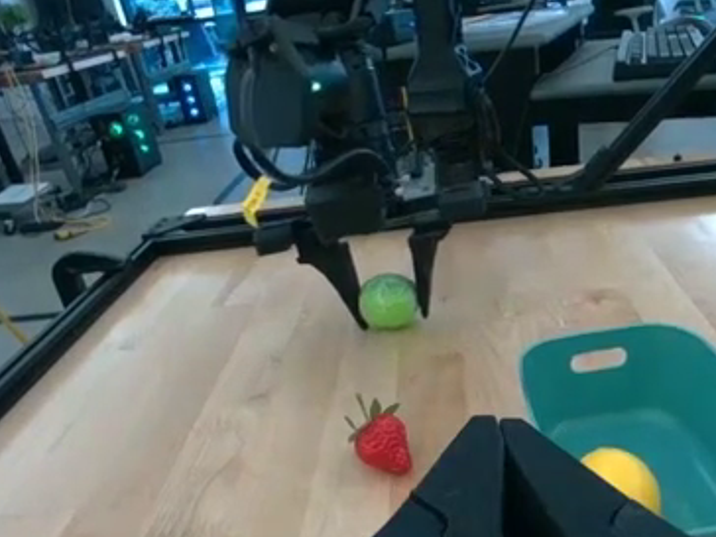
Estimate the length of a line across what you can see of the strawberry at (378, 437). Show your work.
True span ≈ 4.4 cm
Edge pixels: (371, 402), (385, 473)
Span in pixels = √((385 − 371)² + (473 − 402)²) = 72 px
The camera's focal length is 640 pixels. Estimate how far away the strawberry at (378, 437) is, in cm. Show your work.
Distance from the camera = focal length × true span ÷ span in pixels = 640 × 4.4 ÷ 72 = 39.1 cm
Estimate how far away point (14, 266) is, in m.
3.25
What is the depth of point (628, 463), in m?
0.30
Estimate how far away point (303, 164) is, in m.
0.44
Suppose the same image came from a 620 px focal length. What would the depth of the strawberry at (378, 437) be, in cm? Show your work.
Distance from the camera = focal length × true span ÷ span in pixels = 620 × 4.4 ÷ 72 = 37.9 cm
